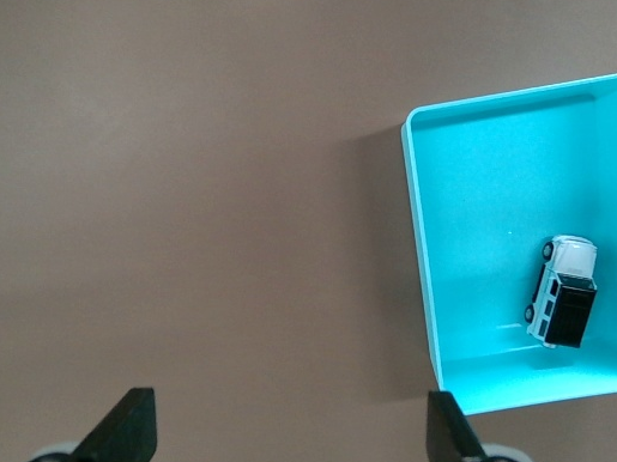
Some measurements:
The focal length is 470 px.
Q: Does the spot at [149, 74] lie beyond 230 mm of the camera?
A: yes
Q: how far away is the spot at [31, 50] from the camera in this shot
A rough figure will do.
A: roughly 525 mm
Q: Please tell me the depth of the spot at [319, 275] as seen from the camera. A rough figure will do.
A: roughly 560 mm
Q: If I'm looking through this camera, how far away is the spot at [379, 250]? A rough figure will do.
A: roughly 551 mm
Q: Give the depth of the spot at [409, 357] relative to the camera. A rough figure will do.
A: roughly 575 mm
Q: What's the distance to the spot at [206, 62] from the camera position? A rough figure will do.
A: roughly 520 mm
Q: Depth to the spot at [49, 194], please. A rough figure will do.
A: roughly 555 mm
